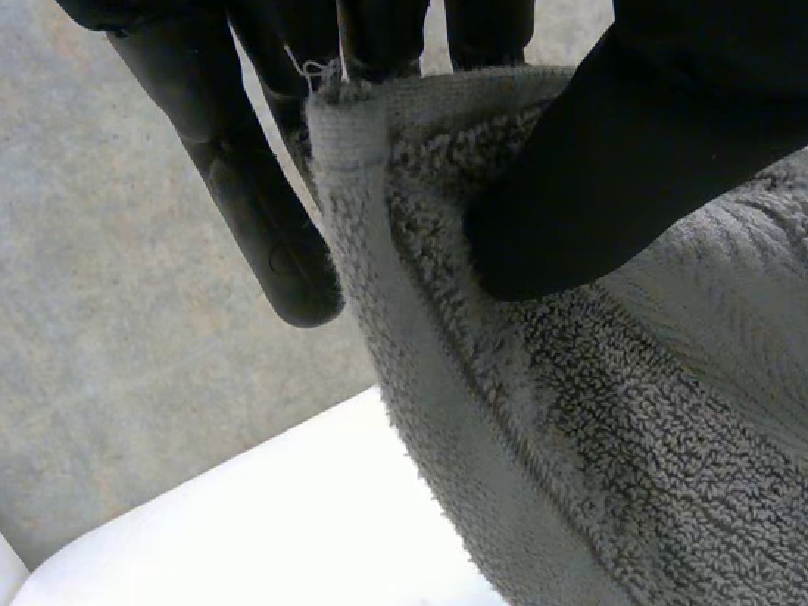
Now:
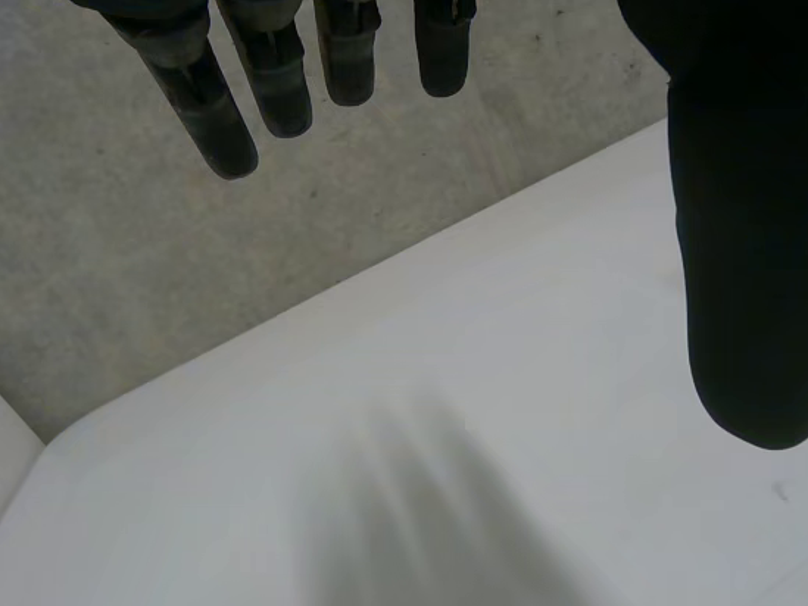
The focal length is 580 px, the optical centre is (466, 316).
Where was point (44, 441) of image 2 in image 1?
[30, 568]
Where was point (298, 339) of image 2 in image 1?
[293, 464]
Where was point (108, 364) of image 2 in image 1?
[103, 486]
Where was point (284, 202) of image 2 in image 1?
[287, 327]
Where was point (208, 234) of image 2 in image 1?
[212, 358]
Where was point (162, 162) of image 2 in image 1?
[173, 291]
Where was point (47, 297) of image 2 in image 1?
[51, 420]
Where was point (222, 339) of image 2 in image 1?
[219, 460]
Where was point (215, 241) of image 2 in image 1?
[218, 365]
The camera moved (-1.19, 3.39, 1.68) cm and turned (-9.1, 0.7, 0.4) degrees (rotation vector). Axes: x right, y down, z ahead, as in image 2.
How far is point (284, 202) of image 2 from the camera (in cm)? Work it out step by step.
Match in image 1: (287, 327)
Lens distortion: small
Corrected for the turn = (287, 327) rotated by (9.1, -0.7, -0.4) degrees = (277, 236)
Parallax in y = 236 - 202 = 34 px
Pixels from centre = 236 - 316 = -80 px
Depth = (focal length × move down - pixels from centre × move ahead) / parallax = (580 × 3.39 - (-80) × 1.68) / 34 = (1966.2 - (-134.4)) / 34 = 2100.6 / 34 = 61.8 cm
